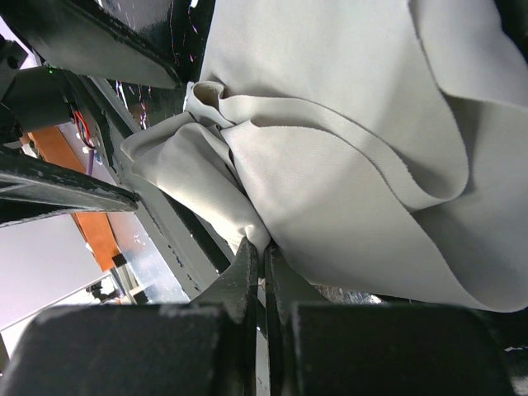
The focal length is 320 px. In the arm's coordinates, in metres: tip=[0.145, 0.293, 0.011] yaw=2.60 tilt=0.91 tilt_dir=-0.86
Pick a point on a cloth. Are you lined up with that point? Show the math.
Cloth: at (319, 143)
Where the gripper would land if lowered straight down: (263, 243)
Gap right in the picture ≈ 0.029 m
Gap up in the picture ≈ 0.061 m
Picture right, in the arm's axes = (cos(yaw), sin(yaw)) = (cos(2.60), sin(2.60)) = (-0.857, 0.516)
Picture up, in the arm's axes = (-sin(yaw), cos(yaw)) = (-0.516, -0.857)
Move = gap right × picture right + gap up × picture up = 0.029 × (-0.857, 0.516) + 0.061 × (-0.516, -0.857) = (-0.056, -0.037) m
New position = tip + move = (0.145, 0.293) + (-0.056, -0.037) = (0.089, 0.256) m
Distance to move = √((-0.056)² + (-0.037)²) = 0.067 m
Lined up (within 0.02 m)? 0.067 ≥ 0.02, so no
